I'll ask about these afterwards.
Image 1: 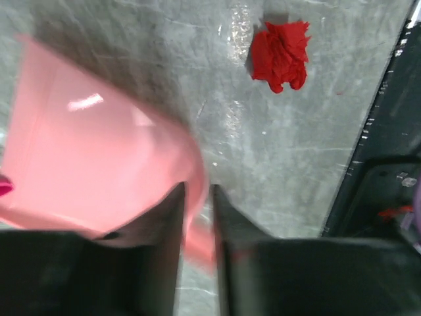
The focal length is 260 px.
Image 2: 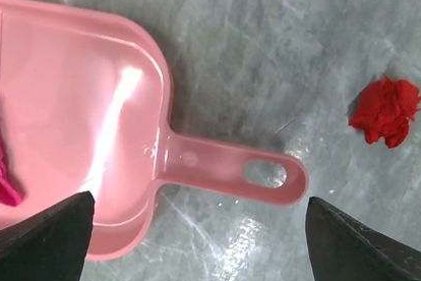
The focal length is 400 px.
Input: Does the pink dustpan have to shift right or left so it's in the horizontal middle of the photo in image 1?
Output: right
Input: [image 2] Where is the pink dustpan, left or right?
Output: left
